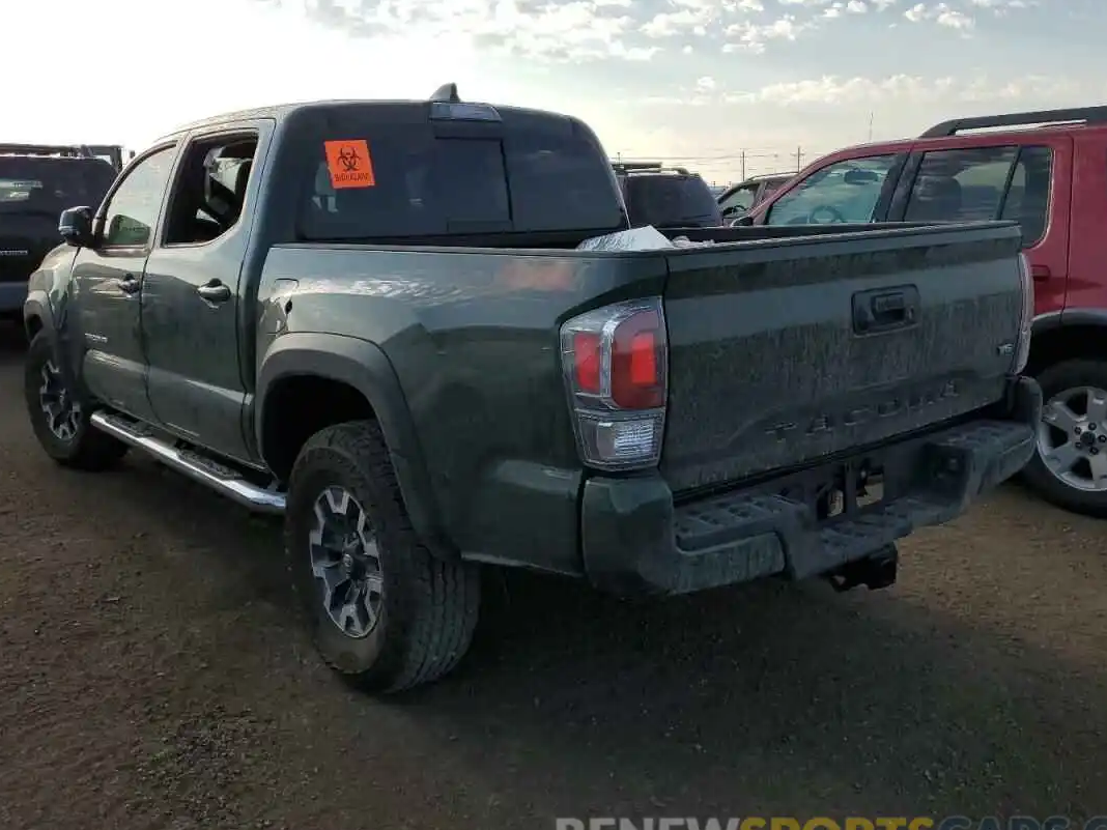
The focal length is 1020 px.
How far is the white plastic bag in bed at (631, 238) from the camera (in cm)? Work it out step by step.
Edges: (576, 247), (672, 241)
True size ≈ 38.3 cm
Size in the image = √((672 − 576)² + (247 − 241)²) = 96 px
Distance from the camera = focal length × true size ÷ size in the image = 1020 × 38.3 ÷ 96 = 406.9 cm
